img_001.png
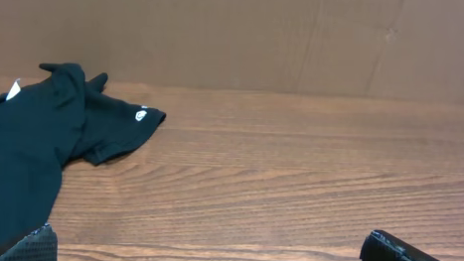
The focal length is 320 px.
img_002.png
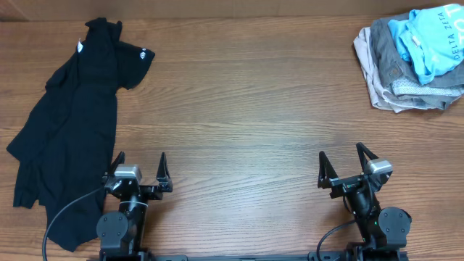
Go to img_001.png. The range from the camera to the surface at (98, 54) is 56 cm.
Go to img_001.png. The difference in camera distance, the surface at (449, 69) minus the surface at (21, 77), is 10 cm.
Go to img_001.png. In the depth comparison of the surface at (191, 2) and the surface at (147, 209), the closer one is the surface at (147, 209).
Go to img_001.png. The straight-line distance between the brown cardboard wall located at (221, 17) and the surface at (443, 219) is 42 cm.
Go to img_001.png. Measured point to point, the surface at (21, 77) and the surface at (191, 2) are 34 cm apart.
